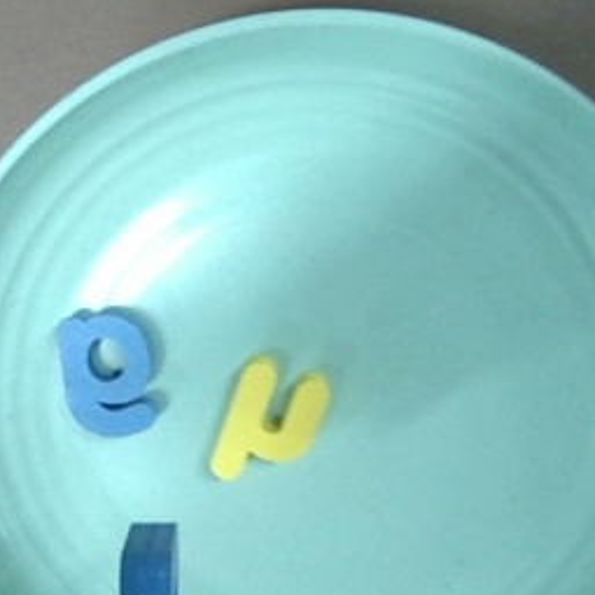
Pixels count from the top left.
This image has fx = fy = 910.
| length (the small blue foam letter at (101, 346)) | 33 millimeters. |
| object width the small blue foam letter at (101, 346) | 23 millimeters. |
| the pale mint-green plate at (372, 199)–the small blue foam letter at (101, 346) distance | 79 millimeters. |
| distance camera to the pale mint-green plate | 227 millimeters. |
